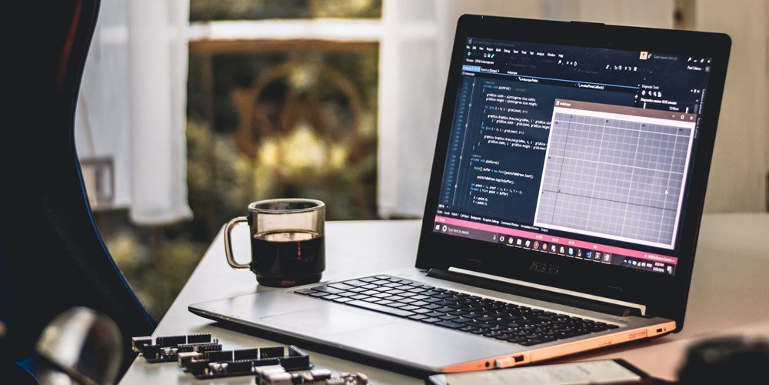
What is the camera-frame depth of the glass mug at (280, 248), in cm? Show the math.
Edges: (223, 243), (325, 243)
True size parallel to the image plane ≈ 11.4 cm
Size in pixels = 325 - 223 = 102 px
Focal length ≈ 1520 px
Depth = focal length × true size / size in pixels = 1520 × 11.4 / 102 = 169.9 cm
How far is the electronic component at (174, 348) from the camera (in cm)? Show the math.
Edges: (133, 350), (221, 345)
True size parallel to the image plane ≈ 8.4 cm
Size in pixels = √((221 - 133)² + (350 - 345)²) = 88 px
Depth = focal length × true size / size in pixels = 1520 × 8.4 / 88 = 145.1 cm
